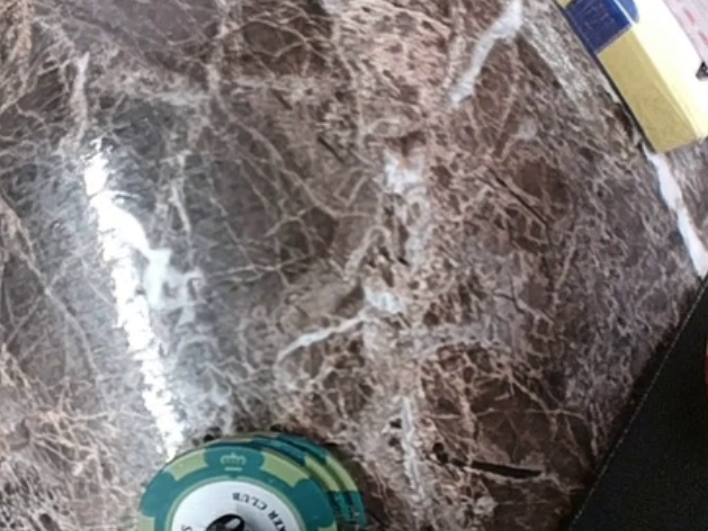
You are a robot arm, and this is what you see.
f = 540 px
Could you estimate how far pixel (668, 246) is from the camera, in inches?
~4.4 in
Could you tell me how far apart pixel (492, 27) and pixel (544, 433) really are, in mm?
~90 mm
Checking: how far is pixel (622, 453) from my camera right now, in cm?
~10.8 cm
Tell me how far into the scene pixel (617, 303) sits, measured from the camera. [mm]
~112 mm
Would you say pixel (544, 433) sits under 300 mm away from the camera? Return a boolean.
true
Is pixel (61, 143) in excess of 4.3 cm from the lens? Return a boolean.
true
